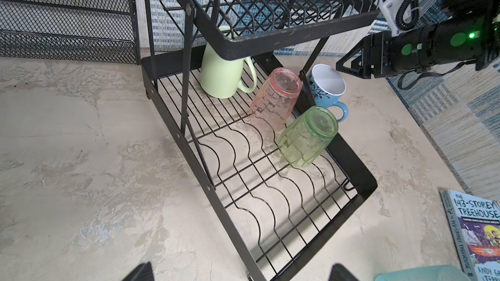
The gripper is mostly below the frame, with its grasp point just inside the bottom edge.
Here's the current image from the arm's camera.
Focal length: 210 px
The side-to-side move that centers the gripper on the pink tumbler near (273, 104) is 5.9cm right.
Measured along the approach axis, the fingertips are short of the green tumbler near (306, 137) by 27.4cm.
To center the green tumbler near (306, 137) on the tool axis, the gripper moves 11.1cm right and 4.3cm down.
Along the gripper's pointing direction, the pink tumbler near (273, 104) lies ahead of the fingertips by 32.7cm.
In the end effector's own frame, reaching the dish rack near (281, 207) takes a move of 7.3cm right, 16.0cm down and 23.9cm forward.
